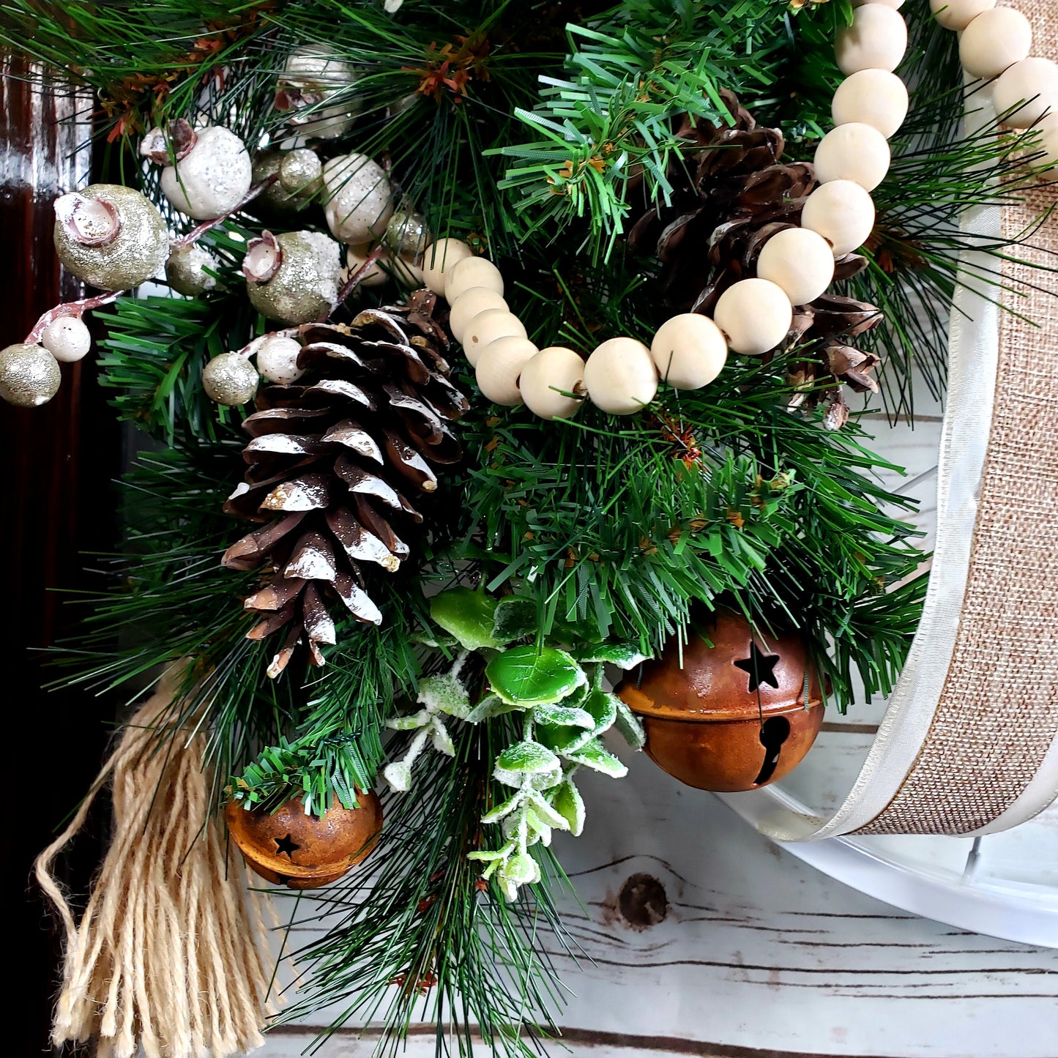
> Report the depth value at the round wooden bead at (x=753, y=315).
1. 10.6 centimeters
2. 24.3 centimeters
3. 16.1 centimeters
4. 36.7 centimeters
2
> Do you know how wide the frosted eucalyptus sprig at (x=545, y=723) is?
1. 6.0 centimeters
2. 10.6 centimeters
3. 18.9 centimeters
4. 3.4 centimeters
1
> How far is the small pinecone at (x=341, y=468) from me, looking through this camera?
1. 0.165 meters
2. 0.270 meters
2
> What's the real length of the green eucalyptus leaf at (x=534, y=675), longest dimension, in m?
0.023 meters.
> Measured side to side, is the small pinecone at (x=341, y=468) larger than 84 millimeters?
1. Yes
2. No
2
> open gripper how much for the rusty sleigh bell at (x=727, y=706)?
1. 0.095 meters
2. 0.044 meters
2
